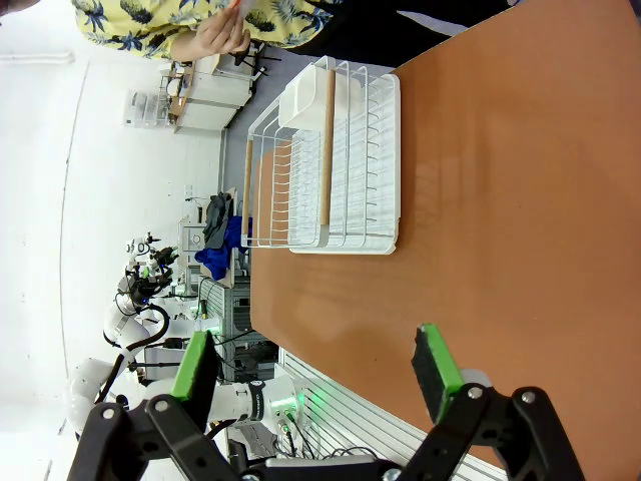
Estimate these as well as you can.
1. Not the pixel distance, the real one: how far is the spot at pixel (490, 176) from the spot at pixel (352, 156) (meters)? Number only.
0.334
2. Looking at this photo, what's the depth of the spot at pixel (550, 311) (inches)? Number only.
13.0
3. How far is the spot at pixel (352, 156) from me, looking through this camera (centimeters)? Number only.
69.6
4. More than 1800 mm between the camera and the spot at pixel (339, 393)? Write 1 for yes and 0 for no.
0
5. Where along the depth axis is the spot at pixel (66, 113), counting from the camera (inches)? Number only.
165.6
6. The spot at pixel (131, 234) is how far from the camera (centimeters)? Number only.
493.5
